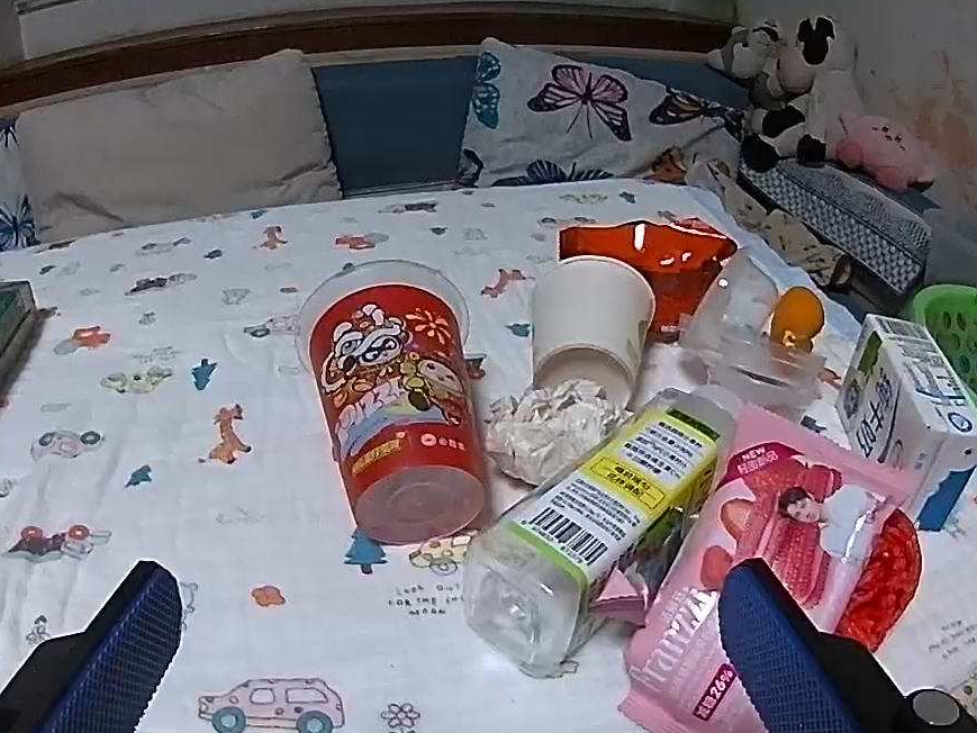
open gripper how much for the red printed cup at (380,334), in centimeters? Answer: Roughly 6.5cm.
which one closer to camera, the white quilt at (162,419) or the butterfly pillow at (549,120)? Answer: That would be the white quilt.
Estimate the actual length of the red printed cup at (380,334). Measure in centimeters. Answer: I'd guess 13.6cm.
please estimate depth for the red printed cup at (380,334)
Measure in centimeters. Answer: The depth is 31.0cm.
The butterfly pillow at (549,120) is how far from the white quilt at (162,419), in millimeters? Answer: I'd say 1093mm.
